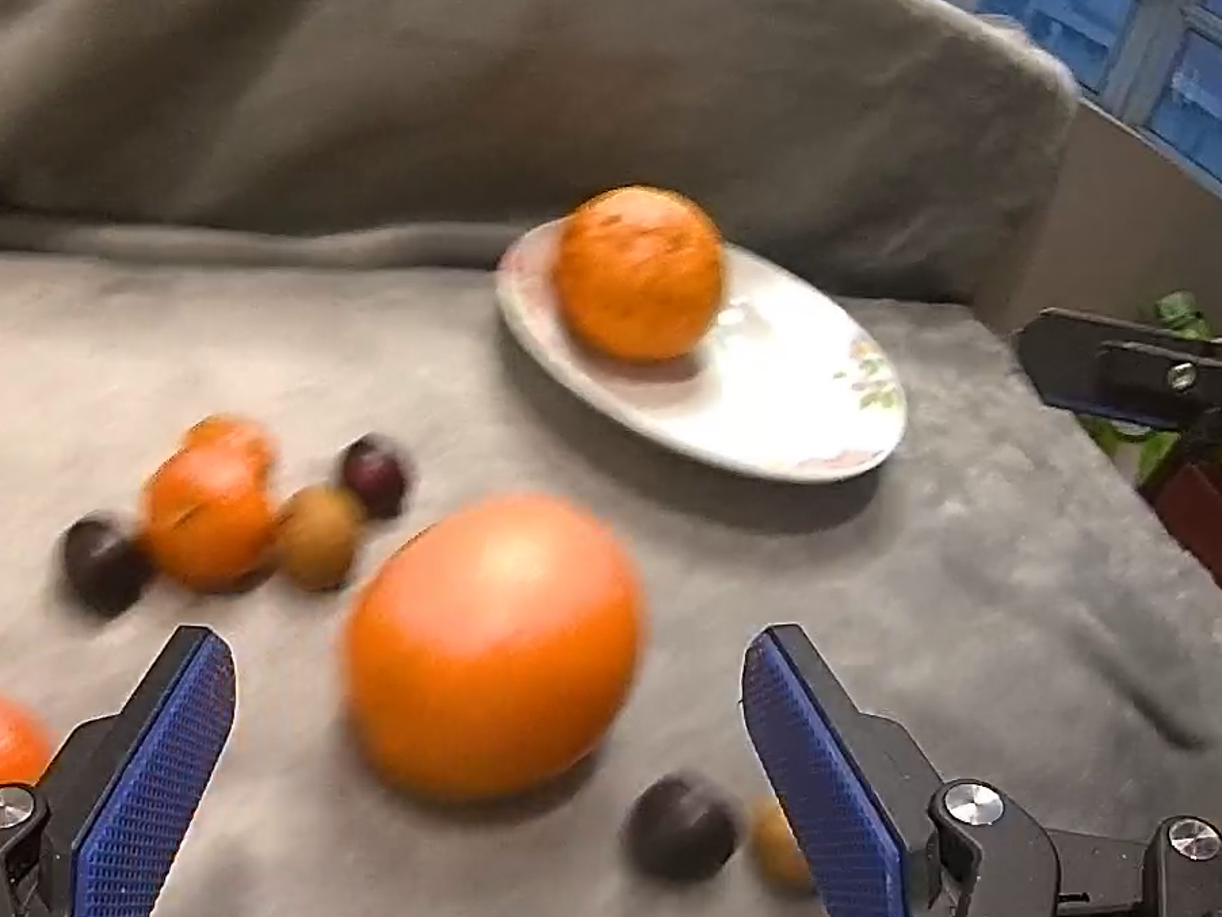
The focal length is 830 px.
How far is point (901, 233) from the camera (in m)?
0.467
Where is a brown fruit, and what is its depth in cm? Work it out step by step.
Location: (320, 522)
Edges: (306, 588), (327, 486)
Size in pixels = sqrt((327 - 306)^2 + (588 - 486)^2) = 104 px
Physical size: about 2.9 cm
Depth = focal length * physical size / size in pixels = 830 * 2.9 / 104 = 23.1 cm
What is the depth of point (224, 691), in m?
0.113
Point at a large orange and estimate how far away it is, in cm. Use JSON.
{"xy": [493, 644], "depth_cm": 16.4}
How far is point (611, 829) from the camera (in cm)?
18.7
